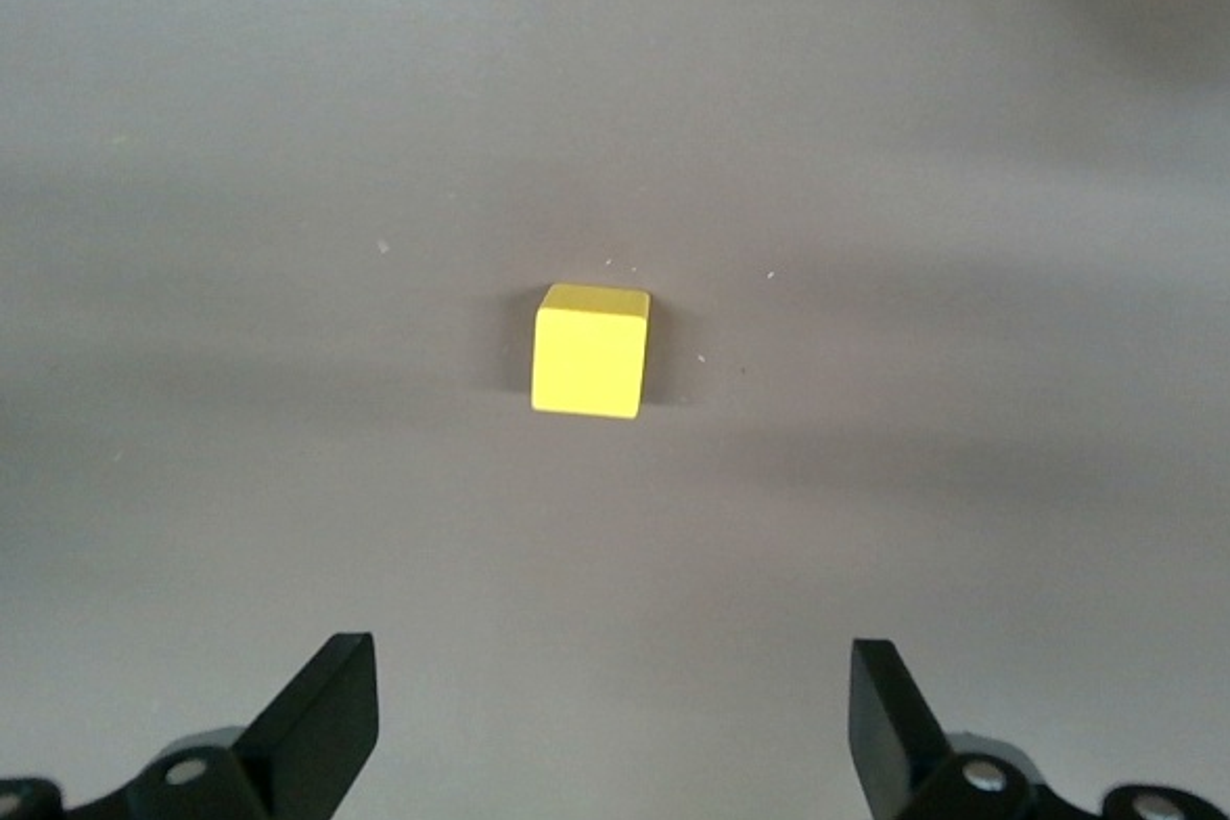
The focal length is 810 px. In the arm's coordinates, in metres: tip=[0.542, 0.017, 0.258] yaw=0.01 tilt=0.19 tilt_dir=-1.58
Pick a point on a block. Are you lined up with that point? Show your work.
Block: pixel (588, 352)
Going straight down, the gripper lands at: (647, 354)
Error right in the image: about -0.026 m
Error up in the image: about 0.000 m
Image right, in the arm's axes = (cos(yaw), sin(yaw)) = (cos(0.01), sin(0.01)) = (1.000, 0.010)
Image up, in the arm's axes = (-sin(yaw), cos(yaw)) = (-0.010, 1.000)
Move = error right * image right + error up * image up = -0.026 * (1.000, 0.010) + 0.000 * (-0.010, 1.000) = (-0.026, 0.000) m
New position = tip + move = (0.542, 0.017) + (-0.026, 0.000) = (0.516, 0.017) m
Distance to move = sqrt((-0.026)^2 + 0.000^2) = 0.026 m
Lined up (within 0.02 m)? 0.026 >= 0.02, so no
